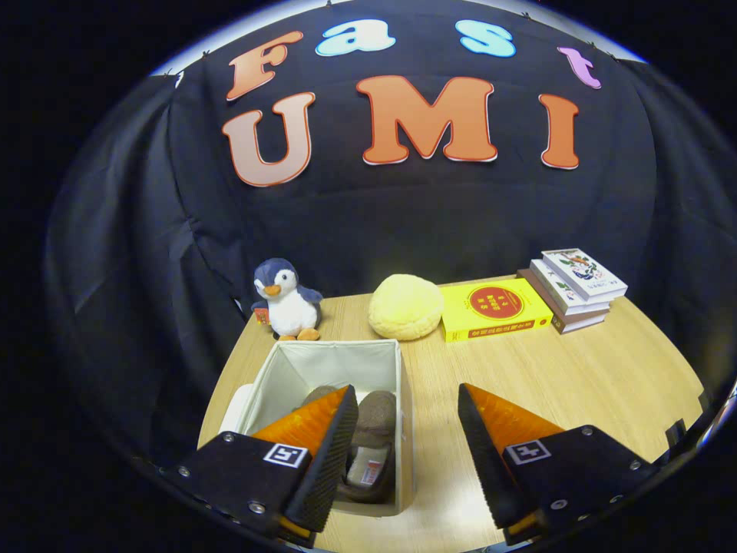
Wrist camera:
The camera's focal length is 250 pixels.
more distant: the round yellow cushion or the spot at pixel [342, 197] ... The spot at pixel [342, 197].
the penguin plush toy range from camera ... 55.2 cm.
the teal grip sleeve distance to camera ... Can't see any teal grip sleeve.
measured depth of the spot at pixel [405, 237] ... 71.2 cm.
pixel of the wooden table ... [562, 384]
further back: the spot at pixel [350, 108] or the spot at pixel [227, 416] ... The spot at pixel [350, 108].
